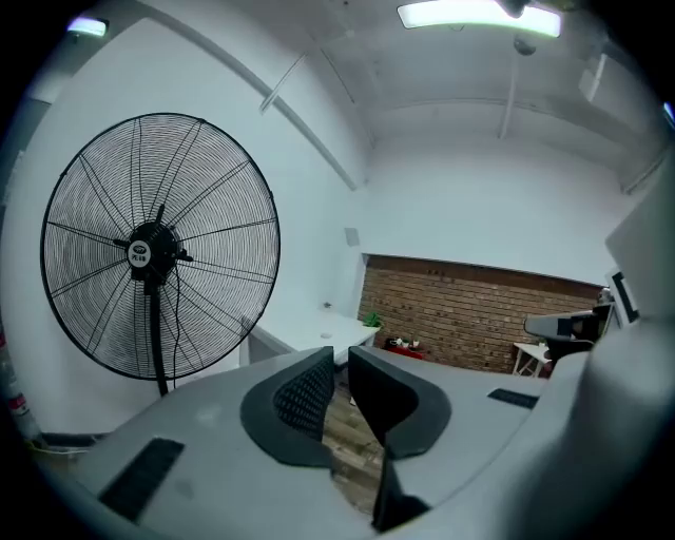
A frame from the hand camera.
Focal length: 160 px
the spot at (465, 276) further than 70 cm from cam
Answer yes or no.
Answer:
Yes.
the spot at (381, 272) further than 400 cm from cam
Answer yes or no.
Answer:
No.
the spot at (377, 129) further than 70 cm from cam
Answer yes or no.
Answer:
Yes.
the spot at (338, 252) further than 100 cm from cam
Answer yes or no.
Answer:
Yes.
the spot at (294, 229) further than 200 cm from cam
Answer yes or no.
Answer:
No.
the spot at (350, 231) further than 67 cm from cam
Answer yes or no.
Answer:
Yes.
